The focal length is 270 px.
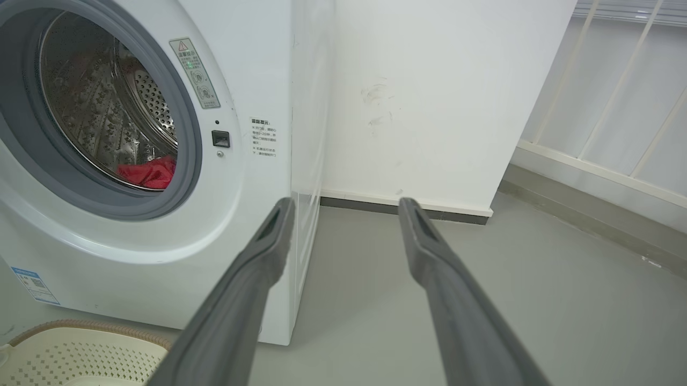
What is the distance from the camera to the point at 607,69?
1.13 metres

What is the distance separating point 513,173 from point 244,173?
1466 millimetres

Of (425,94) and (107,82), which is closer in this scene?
(107,82)

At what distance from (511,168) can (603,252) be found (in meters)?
0.57

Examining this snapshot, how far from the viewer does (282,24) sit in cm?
26.7

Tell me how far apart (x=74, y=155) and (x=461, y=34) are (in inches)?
38.86

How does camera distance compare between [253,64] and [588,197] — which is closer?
[253,64]

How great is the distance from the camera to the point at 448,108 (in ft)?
2.88

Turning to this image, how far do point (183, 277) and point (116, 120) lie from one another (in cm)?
47.9

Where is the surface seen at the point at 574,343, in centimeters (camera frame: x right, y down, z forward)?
(61.3, 40.5, 66.1)

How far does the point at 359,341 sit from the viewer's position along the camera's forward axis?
0.62 meters

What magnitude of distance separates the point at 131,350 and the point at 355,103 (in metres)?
0.83

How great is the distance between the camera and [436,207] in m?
1.04

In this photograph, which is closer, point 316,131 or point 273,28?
point 273,28

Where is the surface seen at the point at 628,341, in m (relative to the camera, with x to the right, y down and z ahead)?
(0.796, 0.422, 0.674)

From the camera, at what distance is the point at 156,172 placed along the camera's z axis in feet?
1.80

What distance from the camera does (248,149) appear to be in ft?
1.11

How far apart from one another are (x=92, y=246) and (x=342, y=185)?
0.74 metres

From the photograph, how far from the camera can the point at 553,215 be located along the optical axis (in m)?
1.21

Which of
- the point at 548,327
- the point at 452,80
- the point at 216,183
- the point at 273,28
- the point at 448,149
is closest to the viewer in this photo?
the point at 273,28

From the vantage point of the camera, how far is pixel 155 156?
710 millimetres

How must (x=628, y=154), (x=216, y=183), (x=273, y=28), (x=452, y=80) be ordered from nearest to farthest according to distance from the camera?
(x=273, y=28), (x=216, y=183), (x=452, y=80), (x=628, y=154)

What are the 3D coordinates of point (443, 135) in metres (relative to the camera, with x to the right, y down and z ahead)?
(0.356, -0.188, 0.921)
